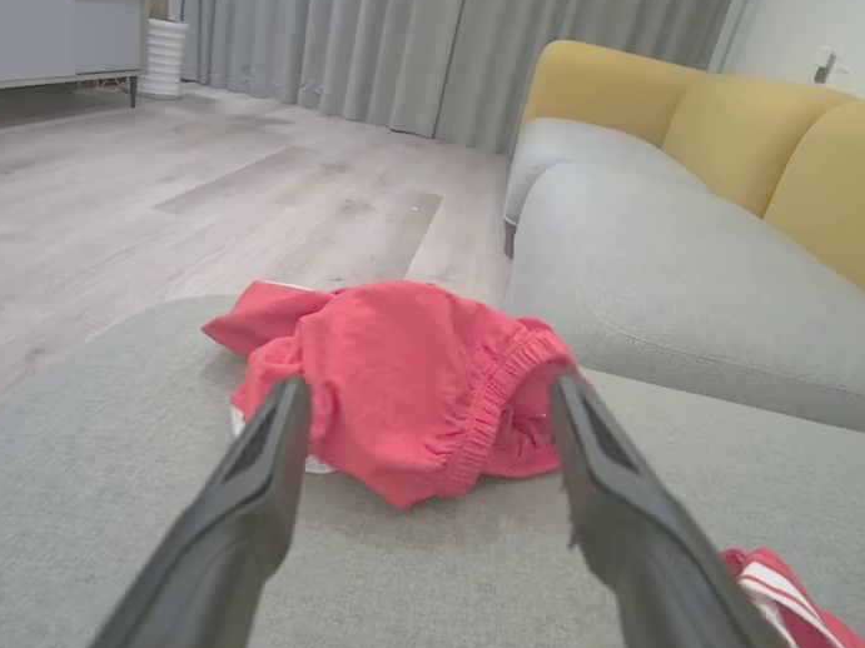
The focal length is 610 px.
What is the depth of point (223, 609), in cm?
6.9
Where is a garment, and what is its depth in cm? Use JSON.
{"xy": [428, 372], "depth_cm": 29.6}
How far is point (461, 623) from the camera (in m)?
0.25
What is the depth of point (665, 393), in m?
0.48
